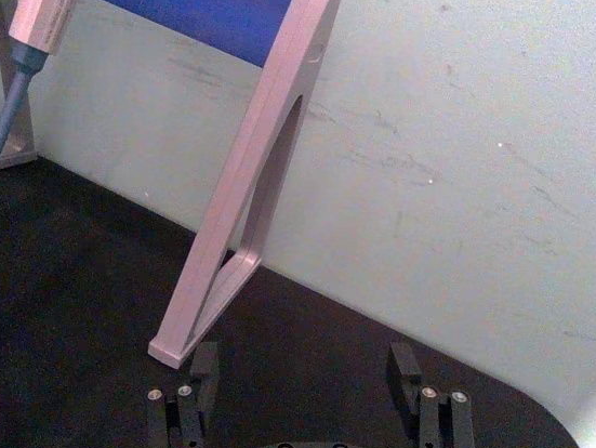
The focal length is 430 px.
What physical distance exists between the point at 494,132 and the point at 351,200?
135mm

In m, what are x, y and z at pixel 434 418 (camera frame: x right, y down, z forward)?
(0.041, 0.058, 0.128)

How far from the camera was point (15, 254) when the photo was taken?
32.9cm

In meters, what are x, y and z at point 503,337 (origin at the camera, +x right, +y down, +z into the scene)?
(0.198, 0.109, 0.416)

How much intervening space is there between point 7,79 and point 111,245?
195mm

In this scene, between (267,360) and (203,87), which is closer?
(267,360)

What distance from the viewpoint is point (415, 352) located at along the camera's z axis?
41.5 centimetres

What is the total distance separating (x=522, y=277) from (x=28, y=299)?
40.9 centimetres

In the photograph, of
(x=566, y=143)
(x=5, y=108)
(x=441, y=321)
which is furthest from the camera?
(x=441, y=321)

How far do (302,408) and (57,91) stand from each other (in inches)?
15.97

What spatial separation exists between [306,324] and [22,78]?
291mm

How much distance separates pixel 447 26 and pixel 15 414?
395mm

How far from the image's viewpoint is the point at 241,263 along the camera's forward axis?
41.3 centimetres

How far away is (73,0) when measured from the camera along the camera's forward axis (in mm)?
263

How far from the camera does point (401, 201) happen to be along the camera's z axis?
39.6 cm

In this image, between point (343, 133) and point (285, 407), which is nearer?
point (285, 407)

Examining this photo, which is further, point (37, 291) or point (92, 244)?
point (92, 244)

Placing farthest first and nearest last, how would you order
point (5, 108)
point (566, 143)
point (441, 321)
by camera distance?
1. point (441, 321)
2. point (566, 143)
3. point (5, 108)

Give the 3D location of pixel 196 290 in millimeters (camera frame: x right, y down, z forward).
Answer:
(-68, 44, 282)

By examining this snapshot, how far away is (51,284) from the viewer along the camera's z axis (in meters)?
0.318

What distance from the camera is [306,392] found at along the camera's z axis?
321 millimetres

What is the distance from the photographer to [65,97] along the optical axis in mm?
447

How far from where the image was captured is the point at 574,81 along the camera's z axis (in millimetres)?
331
